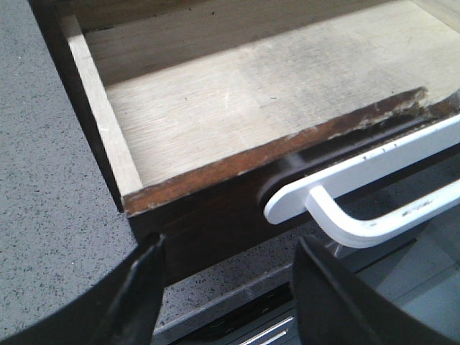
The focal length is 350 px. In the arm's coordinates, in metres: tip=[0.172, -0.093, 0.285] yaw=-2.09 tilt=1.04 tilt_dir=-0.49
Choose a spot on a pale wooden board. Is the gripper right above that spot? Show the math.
Pale wooden board: pixel (197, 98)
Spot straight below the gripper: (230, 319)
Error right in the image: about -0.025 m
Error up in the image: about 0.155 m
Image right, in the arm's axes = (cos(yaw), sin(yaw)) = (cos(-2.09), sin(-2.09)) = (-0.496, -0.868)
Image up, in the arm's axes = (-sin(yaw), cos(yaw)) = (0.868, -0.496)
Move = error right * image right + error up * image up = -0.025 * (-0.496, -0.868) + 0.155 * (0.868, -0.496) = (0.147, -0.055) m
Goal = tip + move = (0.172, -0.093) + (0.147, -0.055) = (0.319, -0.148) m
Distance to move = sqrt(0.147^2 + (-0.055)^2) = 0.157 m
Lined up (within 0.02 m)? 0.157 >= 0.02, so no
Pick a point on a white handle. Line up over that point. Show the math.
White handle: pixel (353, 233)
Spot straight below the gripper: (230, 319)
Error right in the image: about 0.051 m
Error up in the image: about 0.021 m
Image right, in the arm's axes = (cos(yaw), sin(yaw)) = (cos(-2.09), sin(-2.09)) = (-0.496, -0.868)
Image up, in the arm's axes = (-sin(yaw), cos(yaw)) = (0.868, -0.496)
Move = error right * image right + error up * image up = 0.051 * (-0.496, -0.868) + 0.021 * (0.868, -0.496) = (-0.007, -0.055) m
Goal = tip + move = (0.172, -0.093) + (-0.007, -0.055) = (0.165, -0.148) m
Distance to move = sqrt((-0.007)^2 + (-0.055)^2) = 0.055 m
Lined up before moving (within 0.02 m)? 0.055 >= 0.02, so no
